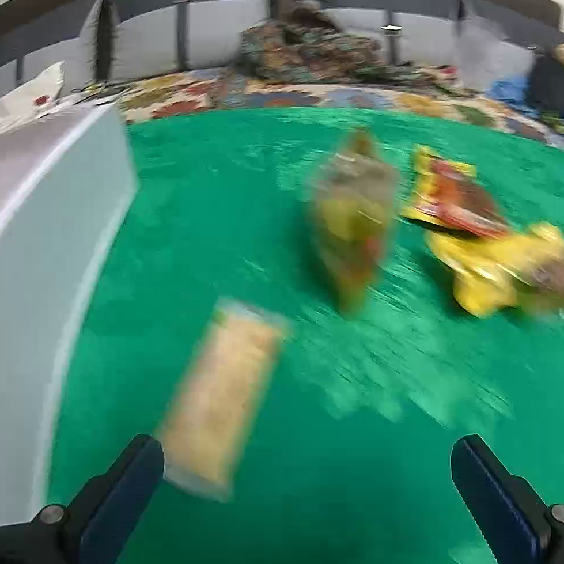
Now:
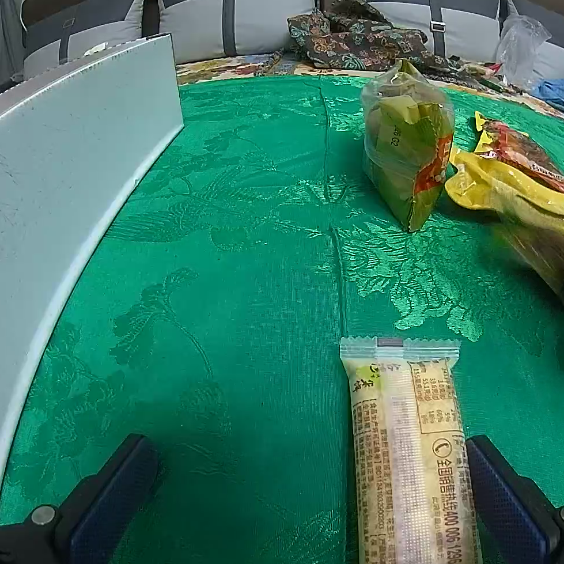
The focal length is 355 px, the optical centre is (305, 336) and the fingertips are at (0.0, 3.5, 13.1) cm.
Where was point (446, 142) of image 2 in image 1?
[380, 234]
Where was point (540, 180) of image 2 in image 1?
[474, 232]
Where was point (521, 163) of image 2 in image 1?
[457, 216]
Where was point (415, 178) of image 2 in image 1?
[351, 272]
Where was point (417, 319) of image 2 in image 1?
[349, 406]
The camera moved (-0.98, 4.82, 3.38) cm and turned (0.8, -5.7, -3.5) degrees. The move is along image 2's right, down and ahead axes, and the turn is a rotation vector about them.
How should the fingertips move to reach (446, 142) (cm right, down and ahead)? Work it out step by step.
In image 1: (380, 234)
Lens distortion: too large to triangulate
Estimated depth ≈ 14.6 cm
Right of the camera ≈ 7.0 cm
Down from the camera ≈ -9.6 cm
From the fingertips = (right, down, depth) - fingertips = (7.0, -9.6, 14.6) - (0.0, 3.5, 13.1) = (7.0, -13.1, 1.5) cm
Between the fingers? no
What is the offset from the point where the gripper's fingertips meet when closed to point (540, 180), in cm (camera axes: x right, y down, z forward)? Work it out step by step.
In image 1: (474, 232)
Lens distortion: too large to triangulate
Estimated depth ≈ 20.6 cm
Right of the camera ≈ 17.9 cm
Down from the camera ≈ -11.8 cm
From the fingertips = (right, down, depth) - fingertips = (17.9, -11.8, 20.6) - (0.0, 3.5, 13.1) = (17.9, -15.3, 7.5) cm
Between the fingers? no
